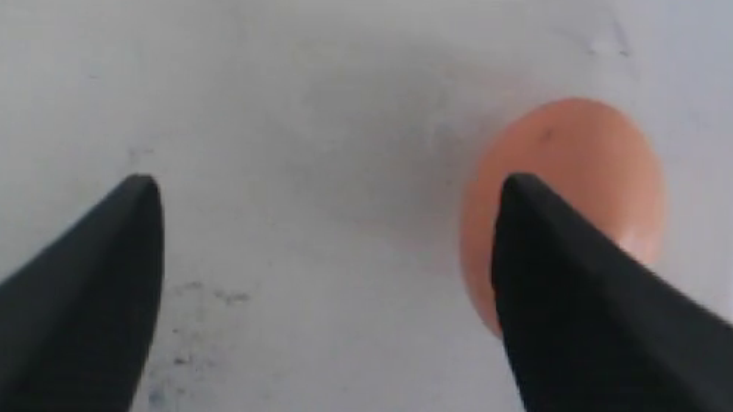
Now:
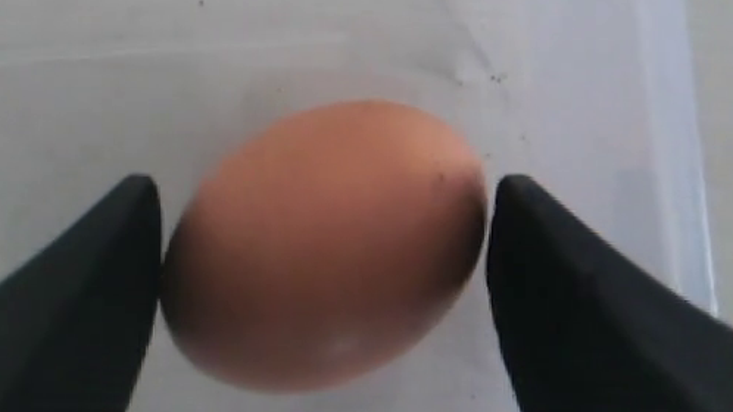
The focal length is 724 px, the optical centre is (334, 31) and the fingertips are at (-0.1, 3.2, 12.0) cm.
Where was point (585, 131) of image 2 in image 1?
[688, 107]
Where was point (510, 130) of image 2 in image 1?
[627, 94]
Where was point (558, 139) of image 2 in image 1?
[665, 108]
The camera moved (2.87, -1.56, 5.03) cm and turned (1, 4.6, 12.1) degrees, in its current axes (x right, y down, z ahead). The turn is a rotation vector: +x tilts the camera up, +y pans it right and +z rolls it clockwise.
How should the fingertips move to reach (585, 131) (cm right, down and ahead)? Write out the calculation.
In image 1: (688, 107)
Lens distortion: small
With the camera's turn undone = (688, 107) rotated by (-1, -4.6, -12.1) degrees = (628, 49)
Disparity in y = 49 − 131 = -82 px
Pixels from centre = 49 − 31 = 18 px
Depth = (focal length × move down − pixels from centre × move ahead) ÷ disparity = (724 × (-1.56) − 18 × 5.03) ÷ (-82) = (-1129.44 − 90.54) ÷ (-82) = -1219.98 ÷ (-82) = 14.9 cm
Right of the camera = (x − centre x) × depth ÷ focal length = (585 − 334) × 14.9 ÷ 724 = 5.2 cm
Down from the camera = (y − centre y) × depth ÷ focal length = (131 − 31) × 14.9 ÷ 724 = 2.1 cm
From the fingertips = (right, down, depth) − fingertips = (5.2, 2.1, 14.9) − (-0.1, 3.2, 12.0) = (5.3, -1.1, 2.9) cm
Between the fingers? no
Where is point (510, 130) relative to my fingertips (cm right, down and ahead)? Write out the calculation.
In image 1: (627, 94)
Lens distortion: small
With the camera's turn undone = (627, 94) rotated by (-1, -4.6, -12.1) degrees = (570, 50)
Disparity in y = 50 − 130 = -80 px
Pixels from centre = 50 − 31 = 19 px
Depth = (focal length × move down − pixels from centre × move ahead) ÷ disparity = (724 × (-1.56) − 19 × 5.03) ÷ (-80) = (-1129.44 − 95.57) ÷ (-80) = -1225.01 ÷ (-80) = 15.3 cm
Right of the camera = (x − centre x) × depth ÷ focal length = (510 − 334) × 15.3 ÷ 724 = 3.7 cm
Down from the camera = (y − centre y) × depth ÷ focal length = (130 − 31) × 15.3 ÷ 724 = 2.1 cm
From the fingertips = (right, down, depth) − fingertips = (3.7, 2.1, 15.3) − (-0.1, 3.2, 12.0) = (3.8, -1.1, 3.3) cm
Between the fingers? no
